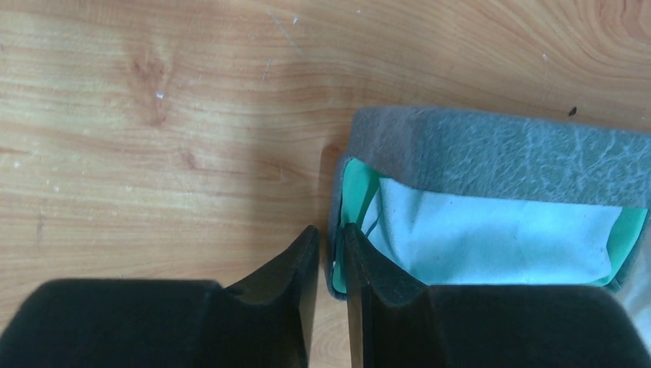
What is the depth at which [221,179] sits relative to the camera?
139mm

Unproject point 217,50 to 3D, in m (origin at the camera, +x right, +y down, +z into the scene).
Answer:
(-0.043, -0.052, 0.125)

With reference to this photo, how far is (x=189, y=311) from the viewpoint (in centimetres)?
3.2

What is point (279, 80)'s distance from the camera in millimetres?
132

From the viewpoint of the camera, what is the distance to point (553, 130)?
6.5 cm

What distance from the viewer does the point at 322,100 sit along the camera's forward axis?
0.14 meters

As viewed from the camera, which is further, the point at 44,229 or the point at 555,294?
the point at 44,229

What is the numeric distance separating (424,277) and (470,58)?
3.96 inches

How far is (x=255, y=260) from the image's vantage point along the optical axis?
15.2cm

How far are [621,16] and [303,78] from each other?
0.487 ft

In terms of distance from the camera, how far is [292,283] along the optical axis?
0.08 m

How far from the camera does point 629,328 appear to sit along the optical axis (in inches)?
1.21

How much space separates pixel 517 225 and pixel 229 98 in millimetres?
144

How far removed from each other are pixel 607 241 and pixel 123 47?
0.787 ft

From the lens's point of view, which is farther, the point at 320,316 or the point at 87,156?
the point at 320,316

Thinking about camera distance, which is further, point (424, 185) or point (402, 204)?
point (402, 204)

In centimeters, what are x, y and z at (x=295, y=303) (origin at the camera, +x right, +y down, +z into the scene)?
(-0.8, 2.4, 6.9)
